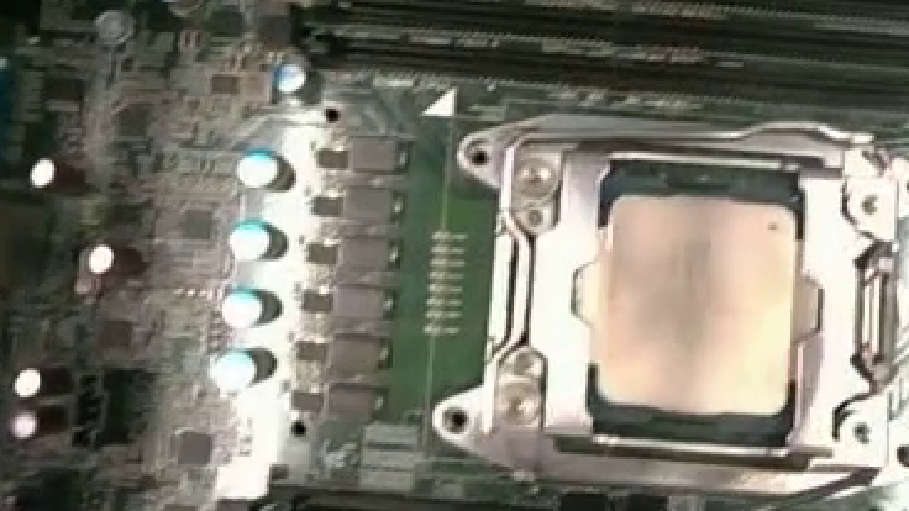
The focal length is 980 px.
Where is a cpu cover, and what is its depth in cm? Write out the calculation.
Pixel: (537, 302)
Edge pixels: (492, 287), (896, 320)
Apparent size = sqrt((896 - 492)^2 + (320 - 287)^2) = 405 px
Actual size ≈ 8.3 cm
Distance = focal length * actual size / apparent size = 980 * 8.3 / 405 = 20.1 cm
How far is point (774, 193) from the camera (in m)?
0.205
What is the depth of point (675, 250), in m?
0.200
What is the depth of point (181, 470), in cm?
20.1
